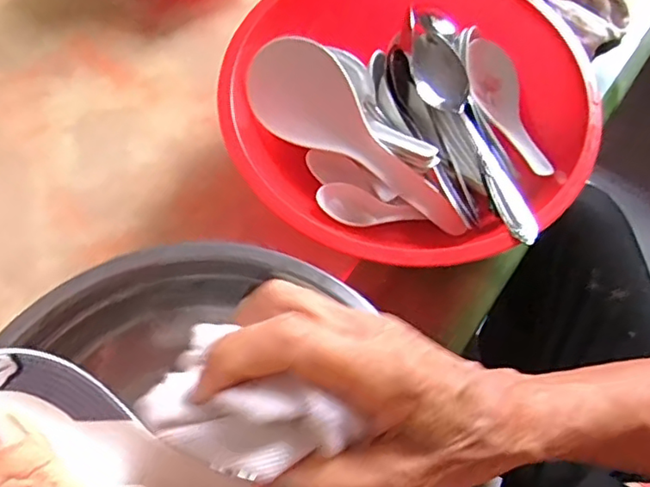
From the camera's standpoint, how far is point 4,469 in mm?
197

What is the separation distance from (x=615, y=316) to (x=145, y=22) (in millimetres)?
463

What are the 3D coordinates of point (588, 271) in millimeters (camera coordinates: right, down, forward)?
(220, 23, 484)

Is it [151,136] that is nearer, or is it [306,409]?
[306,409]

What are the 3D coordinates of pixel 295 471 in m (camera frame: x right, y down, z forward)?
(-0.009, 0.078, 0.206)

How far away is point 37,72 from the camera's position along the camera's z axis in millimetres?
509

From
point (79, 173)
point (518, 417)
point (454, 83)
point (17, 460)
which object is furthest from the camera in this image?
point (79, 173)

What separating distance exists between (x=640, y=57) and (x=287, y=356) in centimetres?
45.1

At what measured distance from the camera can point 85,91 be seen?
499 mm

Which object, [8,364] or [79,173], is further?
[79,173]

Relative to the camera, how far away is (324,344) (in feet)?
0.668

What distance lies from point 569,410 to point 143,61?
0.425m

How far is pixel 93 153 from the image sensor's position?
1.562ft

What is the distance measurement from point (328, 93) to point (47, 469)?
0.957 feet

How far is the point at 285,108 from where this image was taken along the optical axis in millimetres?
423

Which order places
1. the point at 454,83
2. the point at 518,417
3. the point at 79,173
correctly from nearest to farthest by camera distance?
the point at 518,417 < the point at 454,83 < the point at 79,173

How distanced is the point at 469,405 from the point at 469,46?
0.320 m

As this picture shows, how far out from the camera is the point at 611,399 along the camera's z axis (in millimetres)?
265

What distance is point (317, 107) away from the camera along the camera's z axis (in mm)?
417

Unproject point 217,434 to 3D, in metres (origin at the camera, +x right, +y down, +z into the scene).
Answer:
(-0.035, 0.063, 0.200)

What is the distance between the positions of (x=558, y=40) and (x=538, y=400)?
288 mm

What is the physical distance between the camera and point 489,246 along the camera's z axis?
354mm

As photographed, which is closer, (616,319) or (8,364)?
(8,364)
